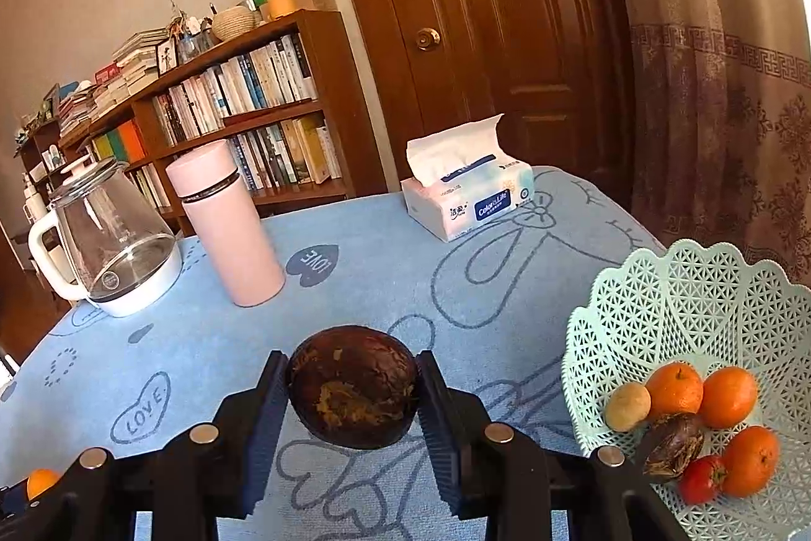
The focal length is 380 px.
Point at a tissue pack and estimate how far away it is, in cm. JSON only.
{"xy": [467, 205], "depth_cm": 36.5}
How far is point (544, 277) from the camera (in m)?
0.290
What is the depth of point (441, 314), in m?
0.292
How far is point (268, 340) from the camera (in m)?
0.328
